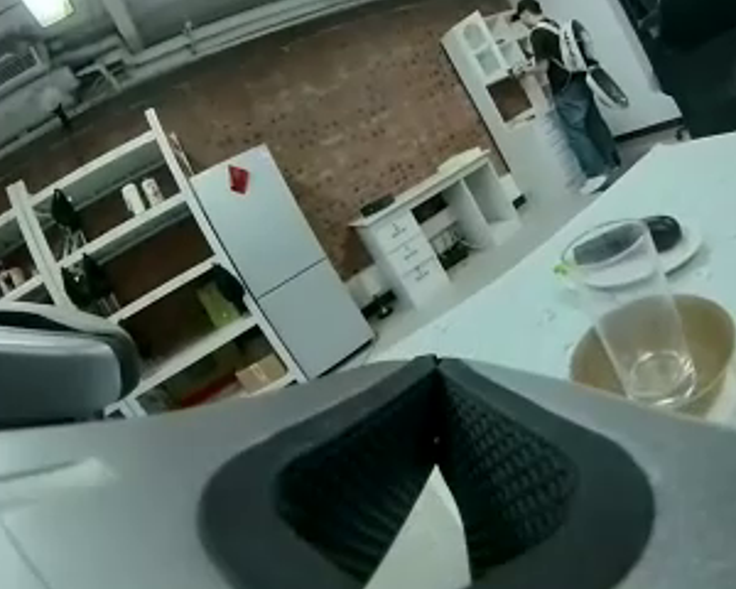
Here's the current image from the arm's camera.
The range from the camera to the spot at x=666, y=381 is 0.21 m.
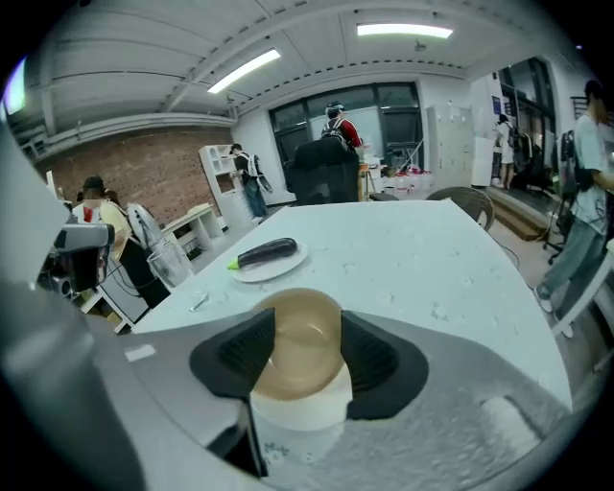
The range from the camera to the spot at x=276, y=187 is 3.68 m.
